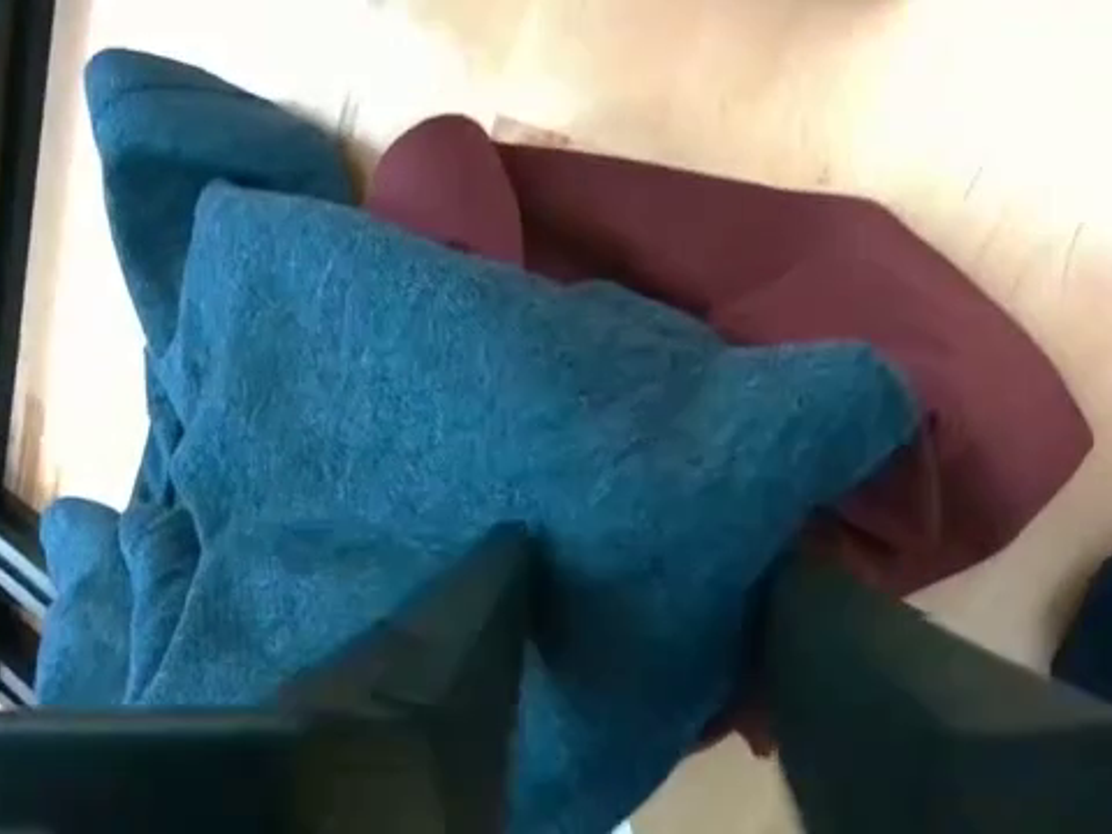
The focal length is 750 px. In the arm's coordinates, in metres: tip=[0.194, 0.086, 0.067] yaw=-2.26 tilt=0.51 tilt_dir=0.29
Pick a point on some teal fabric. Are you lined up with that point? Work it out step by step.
Teal fabric: pixel (408, 397)
Where the gripper would land: (631, 553)
Gap right in the image ~ -0.040 m
Gap up in the image ~ 0.022 m
Image right, in the arm's axes = (cos(yaw), sin(yaw)) = (cos(-2.26), sin(-2.26)) = (-0.636, -0.772)
Image up, in the arm's axes = (-sin(yaw), cos(yaw)) = (0.772, -0.636)
Move = gap right * image right + gap up * image up = -0.040 * (-0.636, -0.772) + 0.022 * (0.772, -0.636) = (0.042, 0.017) m
Target = tip + move = (0.194, 0.086) + (0.042, 0.017) = (0.236, 0.103) m
Distance to move = sqrt(0.042**2 + 0.017**2) = 0.045 m
Lined up (within 0.02 m)? 0.045 >= 0.02, so no
